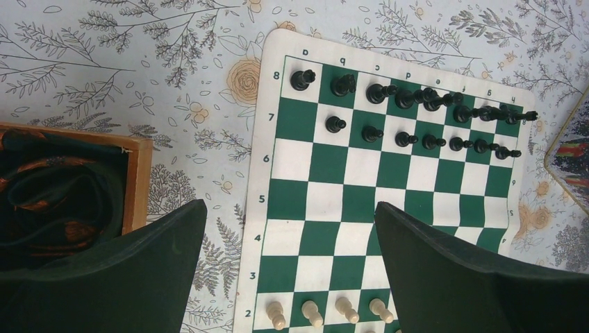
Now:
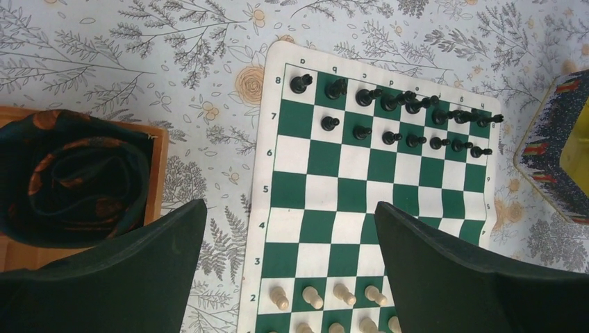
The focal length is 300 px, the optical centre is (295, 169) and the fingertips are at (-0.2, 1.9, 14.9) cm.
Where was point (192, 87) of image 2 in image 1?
[178, 85]
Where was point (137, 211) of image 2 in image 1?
[112, 234]
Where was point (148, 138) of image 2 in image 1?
[122, 152]
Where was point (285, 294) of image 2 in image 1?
[282, 311]
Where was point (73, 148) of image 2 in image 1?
[31, 170]
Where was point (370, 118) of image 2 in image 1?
[382, 116]
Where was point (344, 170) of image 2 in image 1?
[350, 176]
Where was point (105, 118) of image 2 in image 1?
[78, 125]
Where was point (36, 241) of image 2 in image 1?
out of view
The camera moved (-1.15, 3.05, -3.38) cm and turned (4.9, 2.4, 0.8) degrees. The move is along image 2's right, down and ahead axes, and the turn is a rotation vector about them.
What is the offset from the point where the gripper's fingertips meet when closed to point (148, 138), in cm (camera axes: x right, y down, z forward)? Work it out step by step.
In image 1: (122, 152)
Lens distortion: small
Without the rotation = (122, 152) rotated by (-4.9, -2.4, -0.8) degrees = (105, 180)
Disparity in x = 105 − 148 = -43 px
Pixels from centre = 105 − 295 = -190 px
Depth = (focal length × move right − pixels from centre × move ahead) ÷ disparity = (300 × (-1.15) − (-190) × (-3.38)) ÷ (-43) = (-345 − 642.2) ÷ (-43) = -987.2 ÷ (-43) = 23.0 cm
Right of the camera = (x − centre x) × depth ÷ focal length = (148 − 295) × 23.0 ÷ 300 = -11.3 cm
Down from the camera = (y − centre y) × depth ÷ focal length = (138 − 169) × 23.0 ÷ 300 = -2.4 cm
Offset = (right, down, depth) − fingertips = (-11.3, -2.4, 23.0) − (-0.2, 1.9, 14.9) = (-11.1, -4.3, 8.1) cm
If I closed now, would that point be between the fingertips? no
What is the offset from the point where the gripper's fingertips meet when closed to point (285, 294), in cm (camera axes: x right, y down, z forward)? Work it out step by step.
In image 1: (282, 311)
Lens distortion: small
Without the rotation = (282, 311) rotated by (-4.9, -2.4, -0.8) degrees = (271, 345)
Disparity in y = 345 − 294 = 51 px
Pixels from centre = 345 − 169 = 176 px
Depth = (focal length × move down − pixels from centre × move ahead) ÷ disparity = (300 × 3.05 − 176 × (-3.38)) ÷ 51 = (915 − (-594.88)) ÷ 51 = 1509.88 ÷ 51 = 29.6 cm
Right of the camera = (x − centre x) × depth ÷ focal length = (285 − 295) × 29.6 ÷ 300 = -1.0 cm
Down from the camera = (y − centre y) × depth ÷ focal length = (294 − 169) × 29.6 ÷ 300 = 12.3 cm
Offset = (right, down, depth) − fingertips = (-1.0, 12.3, 29.6) − (-0.2, 1.9, 14.9) = (-0.8, 10.4, 14.7) cm
If I closed now, would that point be between the fingertips? no
